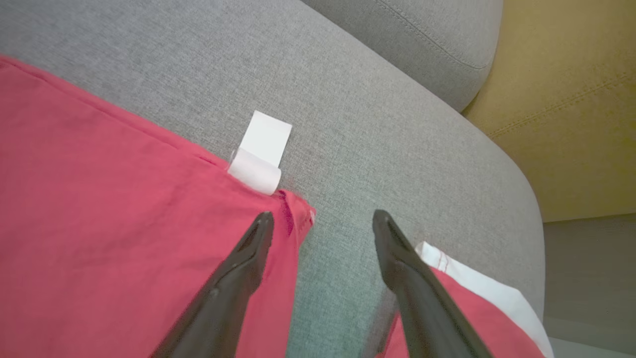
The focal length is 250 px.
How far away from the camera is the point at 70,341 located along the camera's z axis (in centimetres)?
10.1

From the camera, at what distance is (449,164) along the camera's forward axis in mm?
222

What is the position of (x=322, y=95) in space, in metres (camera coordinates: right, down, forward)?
(0.003, -0.077, 0.183)

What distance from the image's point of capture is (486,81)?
40.1cm

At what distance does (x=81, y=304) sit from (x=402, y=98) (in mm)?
261

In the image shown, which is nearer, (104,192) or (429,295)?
(429,295)

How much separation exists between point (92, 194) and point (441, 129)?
0.266 m

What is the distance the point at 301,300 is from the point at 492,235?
193mm

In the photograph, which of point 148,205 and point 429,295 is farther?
point 148,205

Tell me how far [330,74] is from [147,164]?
145 mm

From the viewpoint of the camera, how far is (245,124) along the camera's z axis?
151 mm

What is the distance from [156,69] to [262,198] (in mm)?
99

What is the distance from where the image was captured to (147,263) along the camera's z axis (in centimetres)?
11.7

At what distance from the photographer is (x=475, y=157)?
0.248m

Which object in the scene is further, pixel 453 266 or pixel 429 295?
pixel 453 266

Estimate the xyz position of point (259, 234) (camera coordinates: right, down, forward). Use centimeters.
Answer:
(-2.2, 1.3, 9.1)

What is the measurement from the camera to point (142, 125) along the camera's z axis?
0.400 ft

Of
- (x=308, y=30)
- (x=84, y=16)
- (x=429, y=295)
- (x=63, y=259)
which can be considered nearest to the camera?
(x=429, y=295)

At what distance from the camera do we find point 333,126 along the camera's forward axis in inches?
7.02

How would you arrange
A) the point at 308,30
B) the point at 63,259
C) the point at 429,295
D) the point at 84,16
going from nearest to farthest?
the point at 429,295
the point at 63,259
the point at 84,16
the point at 308,30

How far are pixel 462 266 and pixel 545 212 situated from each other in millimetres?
435

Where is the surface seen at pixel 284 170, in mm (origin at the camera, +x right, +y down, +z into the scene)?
(-21, -18, 154)

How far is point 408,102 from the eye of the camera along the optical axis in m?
0.227
